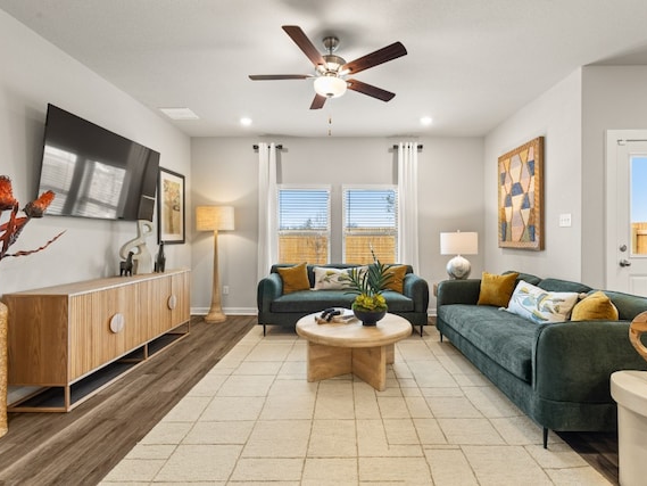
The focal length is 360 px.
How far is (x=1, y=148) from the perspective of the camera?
2.50 m

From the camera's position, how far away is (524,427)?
2.15 m

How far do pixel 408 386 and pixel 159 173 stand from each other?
3896mm

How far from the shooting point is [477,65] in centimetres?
315

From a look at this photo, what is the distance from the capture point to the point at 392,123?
475cm

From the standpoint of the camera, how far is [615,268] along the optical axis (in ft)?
10.3

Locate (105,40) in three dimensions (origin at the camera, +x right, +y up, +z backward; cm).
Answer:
(-170, 158, -285)

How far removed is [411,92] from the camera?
376cm

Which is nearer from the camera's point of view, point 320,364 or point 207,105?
point 320,364

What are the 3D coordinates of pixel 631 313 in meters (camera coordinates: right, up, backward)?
(1.98, -0.45, -2.23)

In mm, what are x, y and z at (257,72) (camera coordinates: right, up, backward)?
(-609, 1586, -3338)

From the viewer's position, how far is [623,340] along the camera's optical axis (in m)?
1.82

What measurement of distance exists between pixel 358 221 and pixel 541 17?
3.37 metres

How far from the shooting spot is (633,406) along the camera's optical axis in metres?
1.51

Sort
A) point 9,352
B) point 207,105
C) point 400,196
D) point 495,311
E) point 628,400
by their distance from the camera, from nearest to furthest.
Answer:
1. point 628,400
2. point 9,352
3. point 495,311
4. point 207,105
5. point 400,196

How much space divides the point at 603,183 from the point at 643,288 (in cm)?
101

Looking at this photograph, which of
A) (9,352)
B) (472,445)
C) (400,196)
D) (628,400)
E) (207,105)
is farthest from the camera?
(400,196)

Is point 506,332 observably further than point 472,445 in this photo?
Yes

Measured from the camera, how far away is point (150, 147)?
443cm

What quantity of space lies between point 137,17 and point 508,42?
277 cm

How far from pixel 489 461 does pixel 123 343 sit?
2855 millimetres

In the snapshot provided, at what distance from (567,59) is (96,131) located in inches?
164

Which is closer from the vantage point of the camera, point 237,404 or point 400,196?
point 237,404
